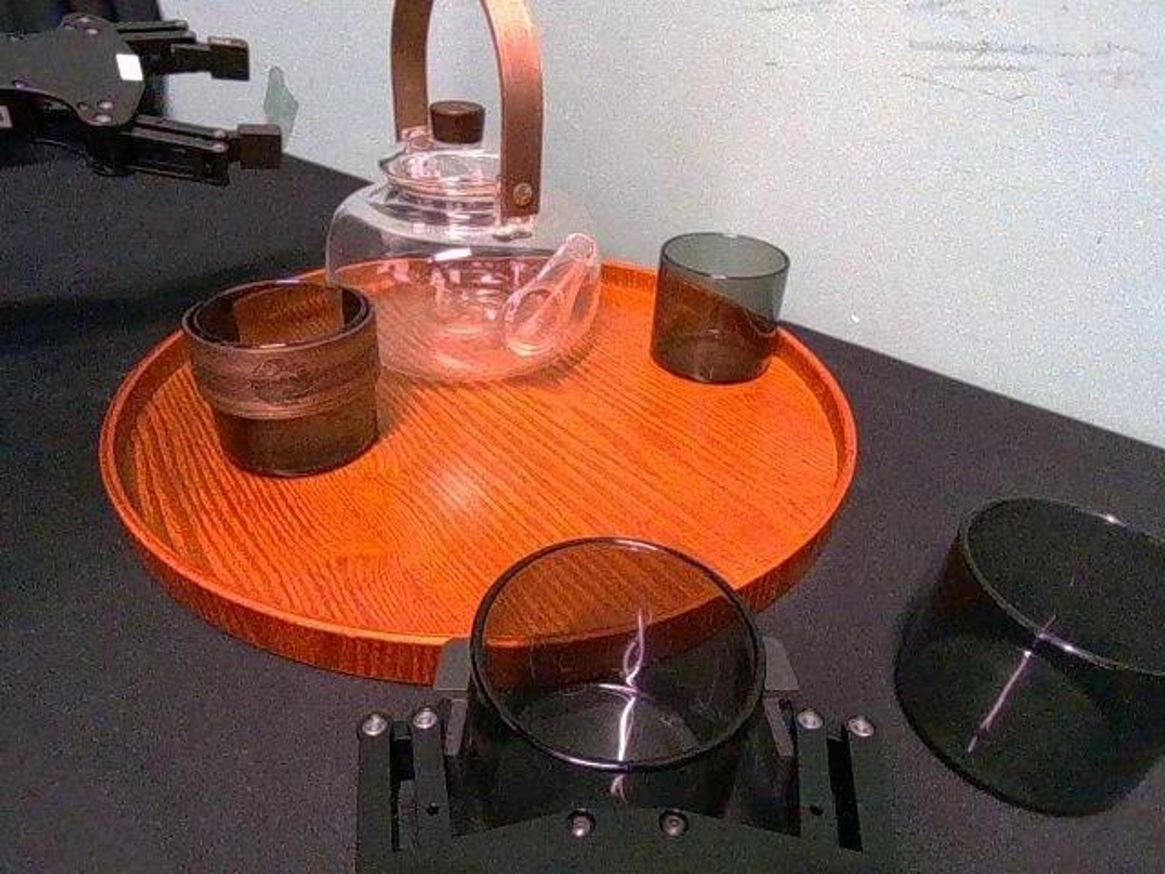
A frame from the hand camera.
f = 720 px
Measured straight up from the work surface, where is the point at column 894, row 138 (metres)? It's 0.112 m up.
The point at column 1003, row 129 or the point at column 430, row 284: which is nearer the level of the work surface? The point at column 430, row 284 is lower.
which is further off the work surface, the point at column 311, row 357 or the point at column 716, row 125 It's the point at column 716, row 125.
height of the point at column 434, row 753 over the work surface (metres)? It's 0.060 m up.
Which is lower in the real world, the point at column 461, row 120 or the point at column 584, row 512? It's the point at column 584, row 512.
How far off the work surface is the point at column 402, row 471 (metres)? Its height is 0.000 m.
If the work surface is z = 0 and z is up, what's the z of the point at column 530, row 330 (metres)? It's 0.038 m up.
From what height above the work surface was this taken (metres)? The camera is at 0.182 m.
